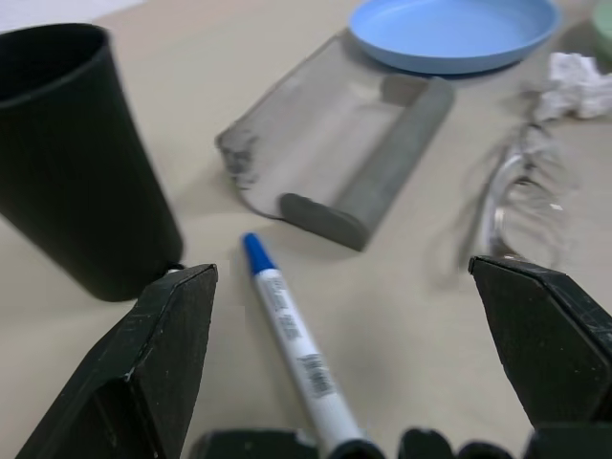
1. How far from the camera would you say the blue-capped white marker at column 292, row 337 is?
about 147 millimetres
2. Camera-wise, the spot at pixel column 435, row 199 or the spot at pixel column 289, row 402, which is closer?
the spot at pixel column 289, row 402
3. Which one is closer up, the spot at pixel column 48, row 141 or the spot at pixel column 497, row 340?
the spot at pixel column 497, row 340
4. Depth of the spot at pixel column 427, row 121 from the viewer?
about 229 millimetres
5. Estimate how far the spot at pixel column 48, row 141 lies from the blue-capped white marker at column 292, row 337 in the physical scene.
about 107 millimetres
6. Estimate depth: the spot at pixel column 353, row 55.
about 333 millimetres
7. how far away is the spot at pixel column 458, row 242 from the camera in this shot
about 193 millimetres
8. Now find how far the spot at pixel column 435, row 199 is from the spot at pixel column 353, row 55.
about 185 millimetres
